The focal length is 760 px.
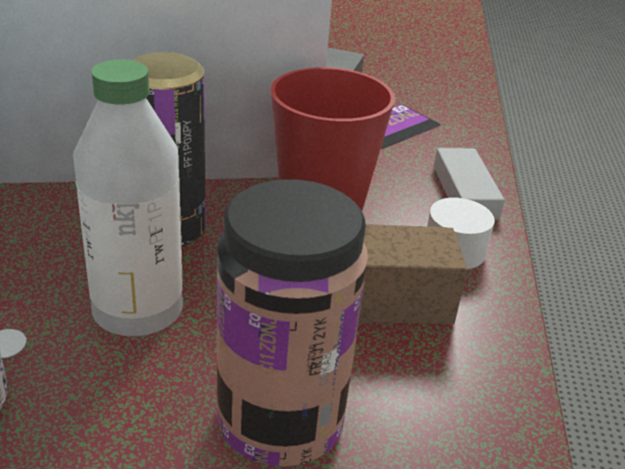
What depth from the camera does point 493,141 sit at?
0.734 meters

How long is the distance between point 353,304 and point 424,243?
158 millimetres

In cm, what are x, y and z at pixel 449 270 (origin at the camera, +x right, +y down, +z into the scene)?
(8.7, 2.3, 48.3)

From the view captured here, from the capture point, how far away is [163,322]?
19.05 inches

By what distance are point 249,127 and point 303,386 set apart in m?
0.301

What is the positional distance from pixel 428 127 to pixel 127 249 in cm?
39.4

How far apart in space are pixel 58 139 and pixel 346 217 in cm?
33.4

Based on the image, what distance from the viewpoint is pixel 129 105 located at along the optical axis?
0.407 meters

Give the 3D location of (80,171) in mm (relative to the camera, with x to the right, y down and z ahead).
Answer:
(-130, -35, 420)

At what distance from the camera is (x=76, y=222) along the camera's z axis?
574mm

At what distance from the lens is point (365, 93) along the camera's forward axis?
58.4 cm

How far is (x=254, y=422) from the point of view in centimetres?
38.5

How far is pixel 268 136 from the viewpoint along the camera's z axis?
0.626 meters

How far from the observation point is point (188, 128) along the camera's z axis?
50.3 cm

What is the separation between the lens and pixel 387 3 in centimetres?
105.1

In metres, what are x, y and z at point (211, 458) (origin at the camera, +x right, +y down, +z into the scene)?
(-0.055, 0.120, 0.408)

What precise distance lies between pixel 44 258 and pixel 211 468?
21.9 cm

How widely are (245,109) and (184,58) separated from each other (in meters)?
0.105
